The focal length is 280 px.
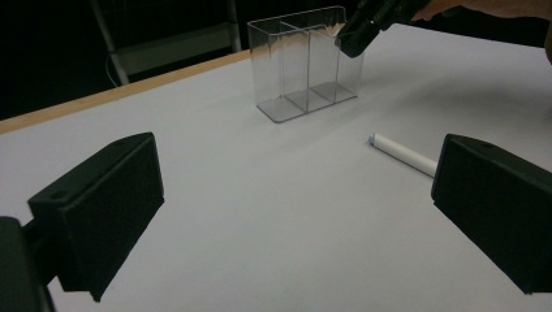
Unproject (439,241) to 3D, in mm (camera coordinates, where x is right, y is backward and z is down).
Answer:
(115, -195, 60)

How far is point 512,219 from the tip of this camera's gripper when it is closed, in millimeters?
65

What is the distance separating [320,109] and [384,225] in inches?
7.33

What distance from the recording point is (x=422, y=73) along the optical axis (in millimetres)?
428

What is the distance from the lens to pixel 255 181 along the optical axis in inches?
10.13

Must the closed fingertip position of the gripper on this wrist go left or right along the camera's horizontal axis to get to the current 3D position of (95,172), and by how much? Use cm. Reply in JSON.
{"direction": "left", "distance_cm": 5.2}

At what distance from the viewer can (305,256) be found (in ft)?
0.630

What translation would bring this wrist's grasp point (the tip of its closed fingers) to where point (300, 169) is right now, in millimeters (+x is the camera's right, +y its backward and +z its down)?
(13, -155, 7)

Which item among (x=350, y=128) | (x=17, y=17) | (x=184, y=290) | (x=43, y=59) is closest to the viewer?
(x=184, y=290)

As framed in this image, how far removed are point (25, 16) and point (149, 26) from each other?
1.848 feet

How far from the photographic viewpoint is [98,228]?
0.062m

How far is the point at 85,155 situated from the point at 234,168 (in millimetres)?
173

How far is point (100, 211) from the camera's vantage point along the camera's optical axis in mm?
63

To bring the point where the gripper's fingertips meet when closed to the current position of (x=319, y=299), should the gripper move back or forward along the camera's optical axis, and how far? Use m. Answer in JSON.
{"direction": "forward", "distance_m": 0.055}

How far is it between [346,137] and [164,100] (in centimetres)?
26.3

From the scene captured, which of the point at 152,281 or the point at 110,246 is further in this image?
the point at 152,281

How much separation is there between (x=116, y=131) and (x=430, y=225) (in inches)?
13.62

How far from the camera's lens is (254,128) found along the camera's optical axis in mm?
333

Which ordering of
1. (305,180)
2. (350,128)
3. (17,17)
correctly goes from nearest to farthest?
(305,180)
(350,128)
(17,17)

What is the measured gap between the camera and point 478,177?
7.5 centimetres

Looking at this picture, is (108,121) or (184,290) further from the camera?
(108,121)

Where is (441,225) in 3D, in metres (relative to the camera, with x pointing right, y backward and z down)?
(0.123, -0.206, 0.052)

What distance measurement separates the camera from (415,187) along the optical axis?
0.784 ft

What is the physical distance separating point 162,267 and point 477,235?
7.23 inches

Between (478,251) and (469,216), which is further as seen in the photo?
(478,251)

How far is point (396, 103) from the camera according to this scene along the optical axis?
0.360 m

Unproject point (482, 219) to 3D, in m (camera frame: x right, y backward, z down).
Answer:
(0.055, -0.075, 0.017)
